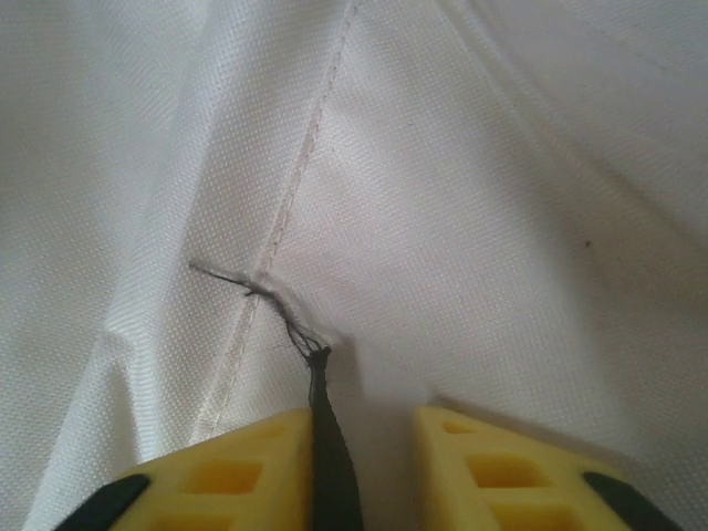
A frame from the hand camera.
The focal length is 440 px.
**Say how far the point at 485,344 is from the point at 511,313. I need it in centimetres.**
0.8 centimetres

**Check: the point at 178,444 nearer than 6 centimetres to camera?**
no

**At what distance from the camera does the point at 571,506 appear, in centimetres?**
5.6 centimetres

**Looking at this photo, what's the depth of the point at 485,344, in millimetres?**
89 millimetres

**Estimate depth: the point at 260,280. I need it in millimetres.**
96 millimetres

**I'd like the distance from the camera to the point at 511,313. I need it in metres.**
0.089 metres

